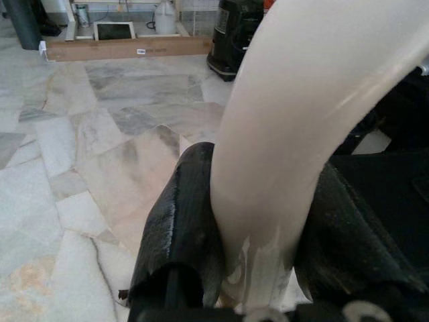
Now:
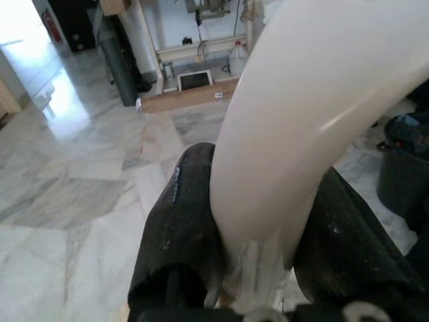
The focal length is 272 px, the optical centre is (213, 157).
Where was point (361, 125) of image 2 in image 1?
moved
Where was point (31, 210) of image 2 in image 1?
out of view
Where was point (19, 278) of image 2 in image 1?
out of view
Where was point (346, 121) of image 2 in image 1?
moved
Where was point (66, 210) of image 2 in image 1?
out of view
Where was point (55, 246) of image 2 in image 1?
out of view
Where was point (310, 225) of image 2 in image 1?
on the gripper
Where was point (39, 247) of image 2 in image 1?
out of view
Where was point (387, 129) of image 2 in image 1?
hidden
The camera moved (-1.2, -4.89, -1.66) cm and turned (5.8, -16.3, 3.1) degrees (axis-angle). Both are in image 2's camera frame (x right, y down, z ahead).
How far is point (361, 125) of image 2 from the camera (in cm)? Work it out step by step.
Same point in image 1: it moved, so can't triangulate
Depth by eye ≈ 6.5 cm
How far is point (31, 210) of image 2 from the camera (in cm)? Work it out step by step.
Same point in image 1: out of view, so can't triangulate
Depth by eye ≈ 118.2 cm
